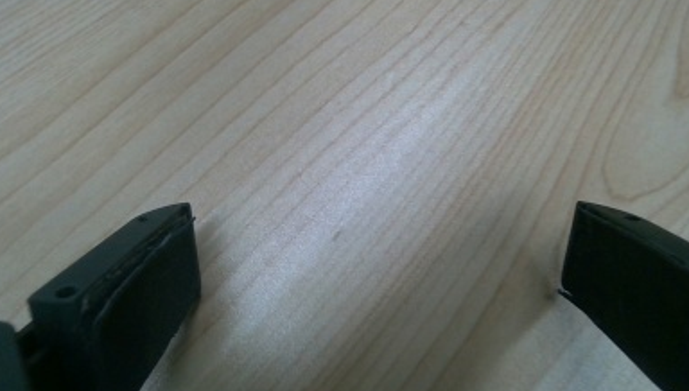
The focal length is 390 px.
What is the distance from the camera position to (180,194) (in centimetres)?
10.4

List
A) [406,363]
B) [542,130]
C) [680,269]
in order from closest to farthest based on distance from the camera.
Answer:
1. [680,269]
2. [406,363]
3. [542,130]

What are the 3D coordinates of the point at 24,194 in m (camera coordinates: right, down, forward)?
(-0.086, 0.000, 0.102)

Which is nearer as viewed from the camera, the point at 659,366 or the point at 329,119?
the point at 659,366

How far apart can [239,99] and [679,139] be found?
0.129m

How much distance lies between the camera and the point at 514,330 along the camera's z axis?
97mm

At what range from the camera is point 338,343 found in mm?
95

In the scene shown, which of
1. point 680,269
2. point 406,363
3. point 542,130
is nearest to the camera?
point 680,269

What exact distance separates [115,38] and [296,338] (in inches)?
4.10

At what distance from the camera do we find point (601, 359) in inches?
3.75

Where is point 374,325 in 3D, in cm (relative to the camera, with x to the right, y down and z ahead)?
(0.7, 3.2, 9.6)

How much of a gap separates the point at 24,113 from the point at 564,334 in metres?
0.158

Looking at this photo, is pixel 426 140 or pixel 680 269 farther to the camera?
pixel 426 140

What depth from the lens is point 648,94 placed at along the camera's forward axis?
4.68 inches

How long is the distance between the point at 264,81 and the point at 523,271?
89 mm

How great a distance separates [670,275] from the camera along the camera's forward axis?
6.3 cm

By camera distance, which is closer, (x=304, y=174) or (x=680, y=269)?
(x=680, y=269)

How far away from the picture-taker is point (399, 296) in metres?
0.098

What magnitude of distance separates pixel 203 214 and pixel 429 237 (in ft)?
0.198

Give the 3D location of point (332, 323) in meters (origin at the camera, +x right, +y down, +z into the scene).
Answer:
(-0.003, 0.032, 0.096)

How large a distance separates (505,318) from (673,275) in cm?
4.1

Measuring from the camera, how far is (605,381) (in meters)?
0.094

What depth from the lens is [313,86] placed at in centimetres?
11.5
